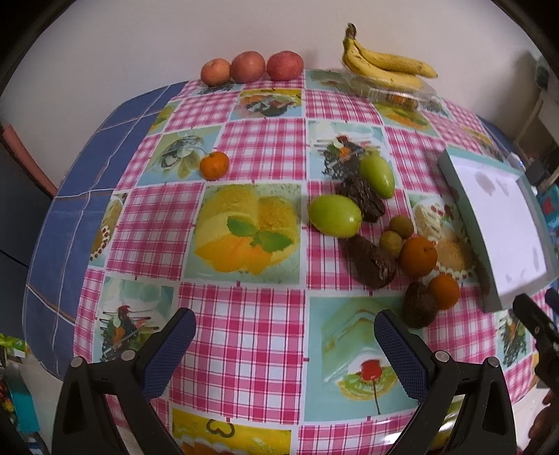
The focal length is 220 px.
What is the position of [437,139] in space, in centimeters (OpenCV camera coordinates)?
(26.4, -18.3, 26.2)

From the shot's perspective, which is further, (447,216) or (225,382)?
(447,216)

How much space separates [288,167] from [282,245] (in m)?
0.10

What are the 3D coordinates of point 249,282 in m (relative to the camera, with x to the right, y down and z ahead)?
(-0.031, 0.033, 0.193)

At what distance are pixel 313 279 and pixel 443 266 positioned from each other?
0.15 m

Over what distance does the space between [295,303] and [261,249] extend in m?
0.06

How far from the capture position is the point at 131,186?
0.25m

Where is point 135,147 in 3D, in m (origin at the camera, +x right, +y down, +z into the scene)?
(-0.270, -0.179, 0.294)

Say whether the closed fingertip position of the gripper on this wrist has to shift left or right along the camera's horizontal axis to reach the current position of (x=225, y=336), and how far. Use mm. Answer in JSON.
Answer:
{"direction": "left", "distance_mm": 50}

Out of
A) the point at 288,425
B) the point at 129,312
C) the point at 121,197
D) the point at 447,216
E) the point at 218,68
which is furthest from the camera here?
the point at 218,68

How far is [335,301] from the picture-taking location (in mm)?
182

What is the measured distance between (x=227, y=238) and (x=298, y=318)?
104 mm

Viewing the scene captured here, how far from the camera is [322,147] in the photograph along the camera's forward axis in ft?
0.85

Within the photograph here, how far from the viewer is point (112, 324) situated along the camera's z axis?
173 mm

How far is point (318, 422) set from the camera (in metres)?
0.14

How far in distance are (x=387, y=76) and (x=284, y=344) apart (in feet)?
1.42

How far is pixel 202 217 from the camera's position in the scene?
22.3 centimetres

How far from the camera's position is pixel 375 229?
21.0cm

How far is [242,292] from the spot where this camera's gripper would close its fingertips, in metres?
0.07

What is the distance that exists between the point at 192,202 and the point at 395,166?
26.3cm

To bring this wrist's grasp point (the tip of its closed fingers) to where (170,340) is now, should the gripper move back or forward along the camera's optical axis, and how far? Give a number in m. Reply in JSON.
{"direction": "back", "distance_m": 0.054}

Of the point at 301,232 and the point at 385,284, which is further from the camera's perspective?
the point at 301,232

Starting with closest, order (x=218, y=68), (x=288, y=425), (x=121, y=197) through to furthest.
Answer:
(x=288, y=425) → (x=121, y=197) → (x=218, y=68)

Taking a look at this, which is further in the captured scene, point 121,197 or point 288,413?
point 121,197

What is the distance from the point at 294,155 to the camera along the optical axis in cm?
25.4

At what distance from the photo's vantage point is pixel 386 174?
198mm

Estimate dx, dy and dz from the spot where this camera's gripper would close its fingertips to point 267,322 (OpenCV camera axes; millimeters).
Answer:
(-13, 31, 47)
